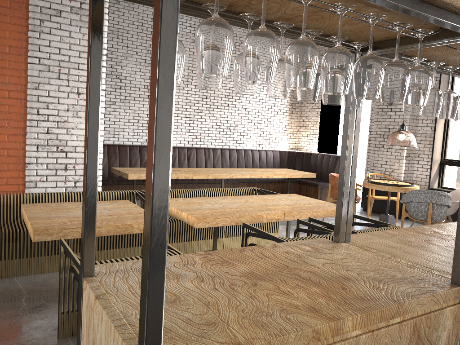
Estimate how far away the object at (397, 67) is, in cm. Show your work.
Opposite edges: (401, 21), (392, 103)
Actual size ≈ 28.8 cm
Size in pixels = √((401 - 392)² + (103 - 21)²) = 82 px
Focal length ≈ 400 px
Depth = focal length × actual size / size in pixels = 400 × 28.8 / 82 = 140.5 cm
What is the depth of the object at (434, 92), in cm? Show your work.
Opposite edges: (437, 62), (431, 116)
Actual size ≈ 27.7 cm
Size in pixels = √((437 - 431)² + (116 - 62)²) = 54 px
Depth = focal length × actual size / size in pixels = 400 × 27.7 / 54 = 205.2 cm
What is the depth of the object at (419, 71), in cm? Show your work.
Opposite edges: (427, 29), (415, 106)
Actual size ≈ 28.5 cm
Size in pixels = √((427 - 415)² + (106 - 29)²) = 78 px
Depth = focal length × actual size / size in pixels = 400 × 28.5 / 78 = 146.2 cm
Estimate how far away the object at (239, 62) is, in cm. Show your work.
Opposite edges: (248, 13), (244, 94)
Actual size ≈ 28.8 cm
Size in pixels = √((248 - 244)² + (94 - 13)²) = 81 px
Depth = focal length × actual size / size in pixels = 400 × 28.8 / 81 = 142.2 cm
